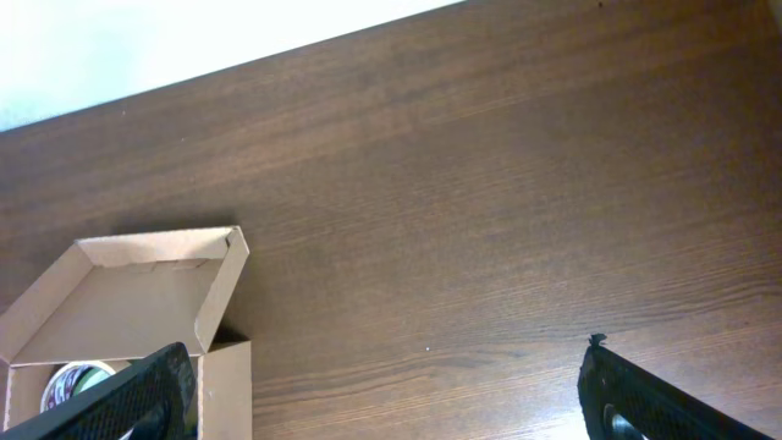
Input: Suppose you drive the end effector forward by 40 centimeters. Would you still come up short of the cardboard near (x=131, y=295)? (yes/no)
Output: No
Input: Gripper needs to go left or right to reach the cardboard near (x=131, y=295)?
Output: Left
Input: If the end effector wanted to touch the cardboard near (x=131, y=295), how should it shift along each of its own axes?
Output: 27.6 centimeters to the left; 17.8 centimeters down; 27.5 centimeters forward
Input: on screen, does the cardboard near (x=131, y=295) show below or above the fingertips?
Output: Above
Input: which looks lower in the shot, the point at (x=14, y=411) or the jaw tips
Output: The point at (x=14, y=411)
